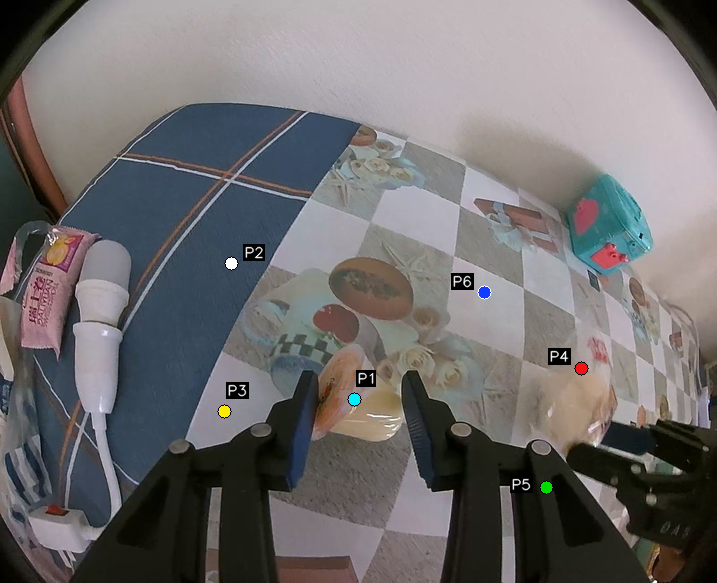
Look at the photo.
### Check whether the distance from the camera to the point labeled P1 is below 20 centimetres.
yep

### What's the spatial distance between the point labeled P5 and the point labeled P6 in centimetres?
15.4 centimetres

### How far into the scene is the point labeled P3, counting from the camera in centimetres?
12.5 centimetres

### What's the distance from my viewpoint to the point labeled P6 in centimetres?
18.3 centimetres

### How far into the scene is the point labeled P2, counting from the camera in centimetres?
16.1 centimetres

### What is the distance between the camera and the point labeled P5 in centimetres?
4.7 centimetres

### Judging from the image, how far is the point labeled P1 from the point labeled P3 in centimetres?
7.4 centimetres

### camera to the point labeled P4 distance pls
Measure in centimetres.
17.0 centimetres

